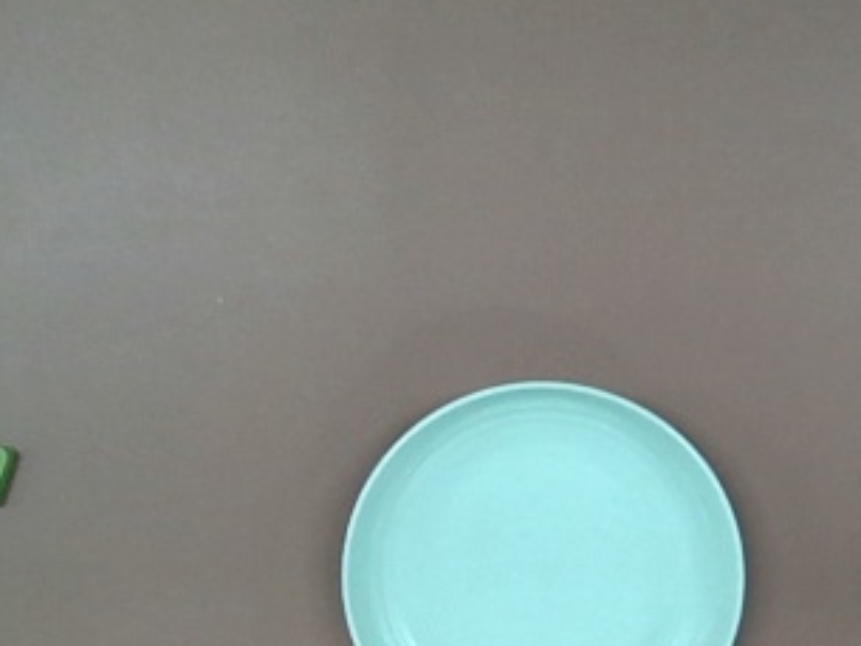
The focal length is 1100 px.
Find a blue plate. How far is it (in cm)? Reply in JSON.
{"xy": [546, 548], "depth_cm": 55.8}
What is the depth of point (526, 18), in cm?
52.5
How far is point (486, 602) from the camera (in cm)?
56.2
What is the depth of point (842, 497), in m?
0.557
